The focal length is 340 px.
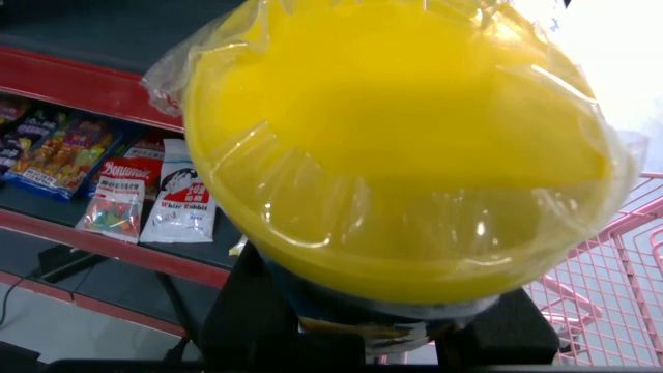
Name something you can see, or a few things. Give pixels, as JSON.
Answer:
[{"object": "pink wire cart", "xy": [622, 280]}]

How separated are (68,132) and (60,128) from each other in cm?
2.2

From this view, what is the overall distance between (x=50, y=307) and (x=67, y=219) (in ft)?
1.86

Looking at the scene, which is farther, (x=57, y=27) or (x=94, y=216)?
(x=94, y=216)

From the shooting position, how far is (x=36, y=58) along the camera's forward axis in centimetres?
28.5

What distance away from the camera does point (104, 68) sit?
276mm

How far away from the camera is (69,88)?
289mm

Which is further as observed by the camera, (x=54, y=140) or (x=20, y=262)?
(x=20, y=262)

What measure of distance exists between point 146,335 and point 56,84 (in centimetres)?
91.4

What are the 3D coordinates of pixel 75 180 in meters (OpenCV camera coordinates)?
(-0.508, -0.013, 0.680)

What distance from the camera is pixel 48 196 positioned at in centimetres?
68.1

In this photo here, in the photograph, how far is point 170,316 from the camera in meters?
0.95

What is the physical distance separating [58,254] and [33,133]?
0.44 meters

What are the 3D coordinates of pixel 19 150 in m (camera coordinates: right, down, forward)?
(-0.651, -0.078, 0.717)

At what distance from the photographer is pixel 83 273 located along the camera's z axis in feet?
3.29

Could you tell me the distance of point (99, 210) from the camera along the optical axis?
656mm

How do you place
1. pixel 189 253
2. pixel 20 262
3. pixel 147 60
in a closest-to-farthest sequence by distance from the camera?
pixel 147 60, pixel 189 253, pixel 20 262

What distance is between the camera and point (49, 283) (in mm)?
972
